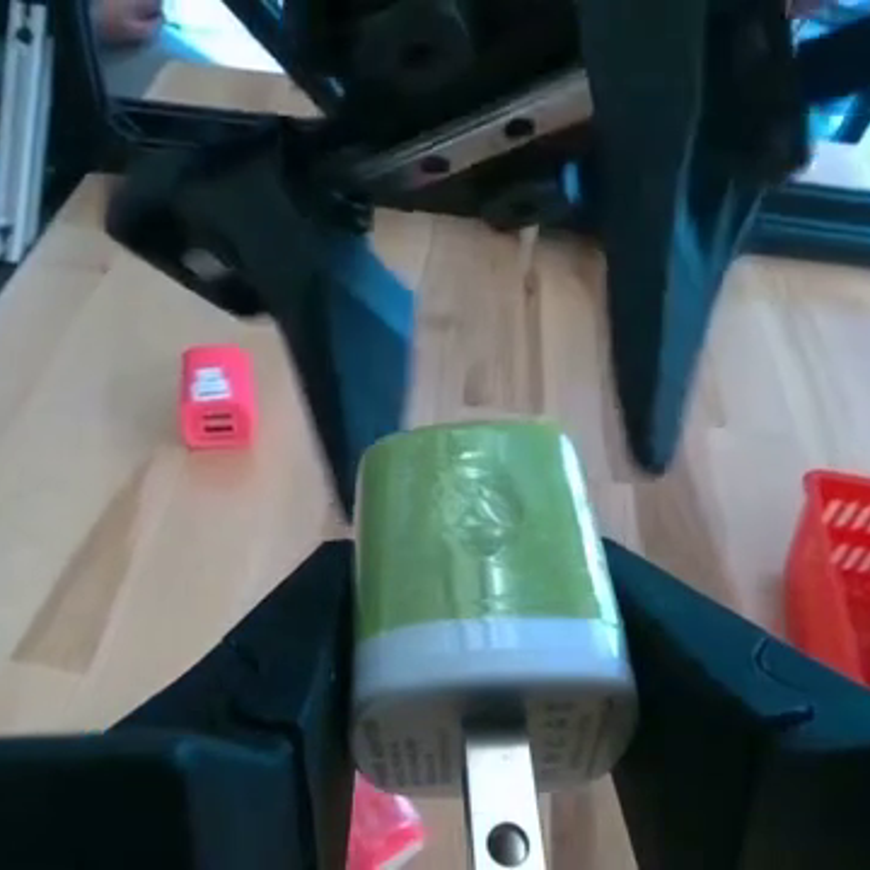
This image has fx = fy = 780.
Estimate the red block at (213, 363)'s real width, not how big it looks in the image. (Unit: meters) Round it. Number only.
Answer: 0.03
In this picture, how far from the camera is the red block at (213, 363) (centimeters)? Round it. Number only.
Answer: 38
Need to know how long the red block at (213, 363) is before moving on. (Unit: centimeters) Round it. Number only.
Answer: 5
